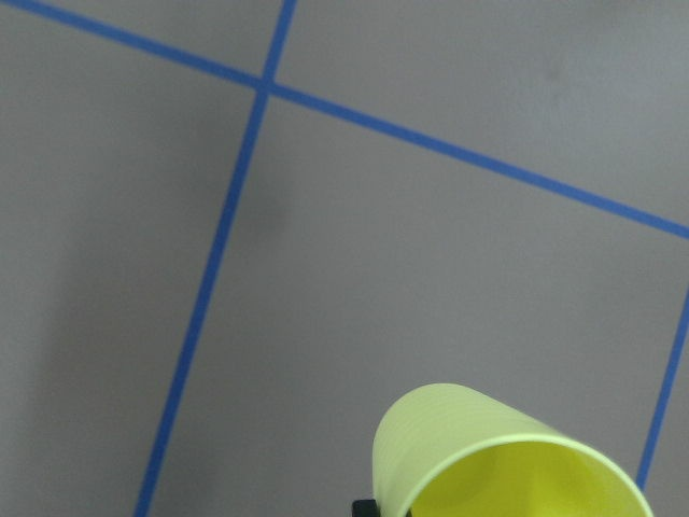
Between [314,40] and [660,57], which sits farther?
[660,57]

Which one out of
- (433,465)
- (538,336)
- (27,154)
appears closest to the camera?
(433,465)

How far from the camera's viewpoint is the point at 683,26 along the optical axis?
414 millimetres

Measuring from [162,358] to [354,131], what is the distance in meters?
0.221

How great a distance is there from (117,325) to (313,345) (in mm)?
143

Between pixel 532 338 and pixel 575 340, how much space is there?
3.8 cm

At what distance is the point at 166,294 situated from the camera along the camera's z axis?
365 mm

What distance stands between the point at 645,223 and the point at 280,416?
335 mm

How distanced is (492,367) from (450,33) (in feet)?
0.866

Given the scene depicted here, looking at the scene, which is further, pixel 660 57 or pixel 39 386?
pixel 660 57

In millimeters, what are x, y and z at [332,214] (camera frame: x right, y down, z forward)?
(-10, -35, 380)

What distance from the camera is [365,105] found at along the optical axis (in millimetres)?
381

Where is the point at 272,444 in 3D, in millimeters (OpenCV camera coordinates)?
(-55, 138, 379)

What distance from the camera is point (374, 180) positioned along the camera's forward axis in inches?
15.09

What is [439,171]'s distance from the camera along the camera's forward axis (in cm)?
38.9

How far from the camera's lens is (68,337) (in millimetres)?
357

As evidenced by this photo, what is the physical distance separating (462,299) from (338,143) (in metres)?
0.155

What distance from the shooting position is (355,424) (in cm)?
38.7

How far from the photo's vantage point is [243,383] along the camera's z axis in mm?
375

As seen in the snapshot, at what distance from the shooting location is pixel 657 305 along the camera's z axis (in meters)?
0.419

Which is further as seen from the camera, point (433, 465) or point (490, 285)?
point (490, 285)

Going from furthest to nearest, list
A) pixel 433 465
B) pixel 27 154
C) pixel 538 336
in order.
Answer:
pixel 538 336 > pixel 27 154 > pixel 433 465

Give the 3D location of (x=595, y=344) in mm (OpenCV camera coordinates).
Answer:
(206, 68, 412)
